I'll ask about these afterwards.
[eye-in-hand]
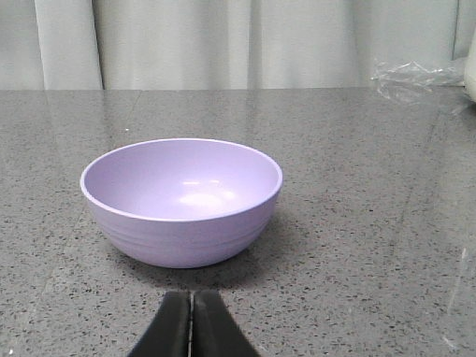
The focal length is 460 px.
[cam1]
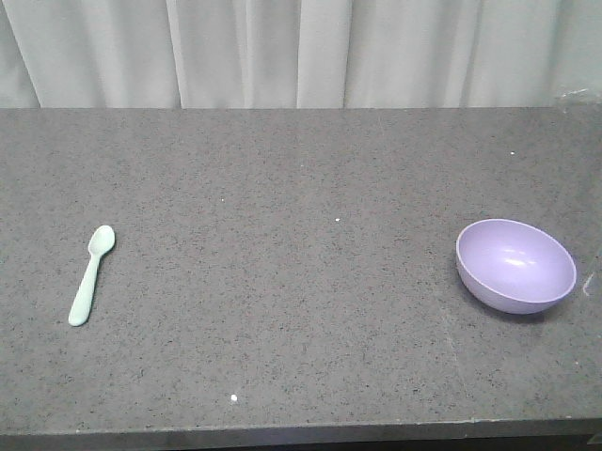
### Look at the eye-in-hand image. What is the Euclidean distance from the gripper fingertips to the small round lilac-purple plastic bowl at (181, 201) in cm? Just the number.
24.9

